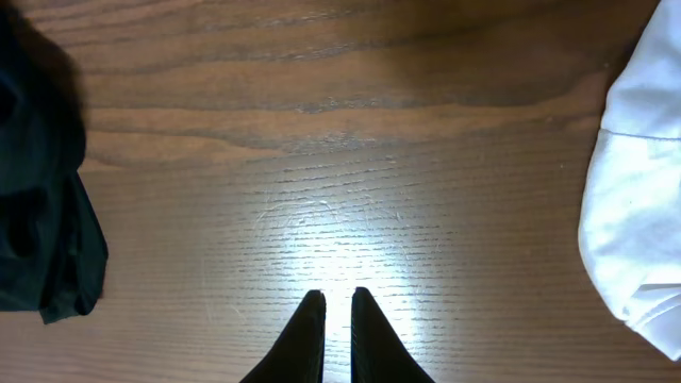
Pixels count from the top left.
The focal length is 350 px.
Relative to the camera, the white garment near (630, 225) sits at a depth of fifteen centimetres.
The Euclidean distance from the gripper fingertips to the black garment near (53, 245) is twenty-two centimetres.
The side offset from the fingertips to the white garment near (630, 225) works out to thirteen centimetres right.
